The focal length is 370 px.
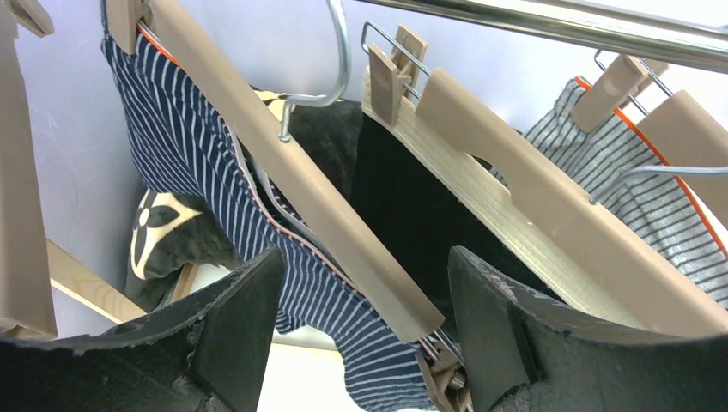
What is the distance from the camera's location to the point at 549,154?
276 mm

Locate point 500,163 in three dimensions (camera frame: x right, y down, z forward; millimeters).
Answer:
(62, -21, 177)

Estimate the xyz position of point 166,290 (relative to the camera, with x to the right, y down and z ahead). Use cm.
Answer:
(-31.4, 12.9, 56.8)

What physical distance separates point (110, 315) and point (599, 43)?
1.525 feet

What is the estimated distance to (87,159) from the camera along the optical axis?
44.4 centimetres

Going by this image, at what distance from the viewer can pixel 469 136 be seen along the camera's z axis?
18.5 centimetres

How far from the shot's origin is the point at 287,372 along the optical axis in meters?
0.544

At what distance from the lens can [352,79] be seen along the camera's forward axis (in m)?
0.587

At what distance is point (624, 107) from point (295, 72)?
0.475m

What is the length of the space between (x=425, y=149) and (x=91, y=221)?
1.498ft

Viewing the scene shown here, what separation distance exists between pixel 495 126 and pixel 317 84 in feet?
1.582

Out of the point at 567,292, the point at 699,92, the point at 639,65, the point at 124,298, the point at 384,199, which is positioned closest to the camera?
the point at 567,292

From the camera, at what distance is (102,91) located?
0.454 m

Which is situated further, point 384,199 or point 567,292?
point 384,199

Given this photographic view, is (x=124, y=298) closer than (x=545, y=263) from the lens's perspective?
No

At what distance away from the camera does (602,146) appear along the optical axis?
242mm

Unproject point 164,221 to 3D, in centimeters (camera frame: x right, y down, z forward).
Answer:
(-26.4, 1.9, 47.4)

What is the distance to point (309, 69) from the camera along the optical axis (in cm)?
57.9

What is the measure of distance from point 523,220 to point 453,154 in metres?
0.051

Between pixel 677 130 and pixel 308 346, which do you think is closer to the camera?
pixel 677 130

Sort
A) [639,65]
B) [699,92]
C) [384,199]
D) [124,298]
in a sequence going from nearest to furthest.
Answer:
[639,65] → [384,199] → [124,298] → [699,92]

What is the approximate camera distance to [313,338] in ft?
1.876

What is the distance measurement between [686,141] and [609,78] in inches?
2.18
